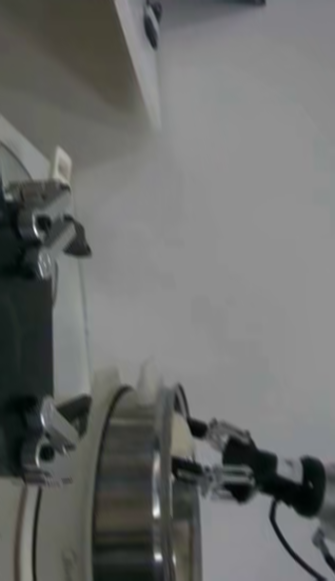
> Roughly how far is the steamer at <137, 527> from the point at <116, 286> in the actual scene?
around 19.7 inches
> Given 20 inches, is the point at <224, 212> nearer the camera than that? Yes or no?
no
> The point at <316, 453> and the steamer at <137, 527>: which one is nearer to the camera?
the steamer at <137, 527>
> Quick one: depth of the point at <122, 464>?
around 12.5 inches
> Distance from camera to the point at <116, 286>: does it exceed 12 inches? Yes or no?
yes
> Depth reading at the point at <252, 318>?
around 26.9 inches
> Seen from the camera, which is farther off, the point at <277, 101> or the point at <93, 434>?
the point at <277, 101>
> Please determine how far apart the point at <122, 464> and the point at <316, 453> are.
around 19.3 inches
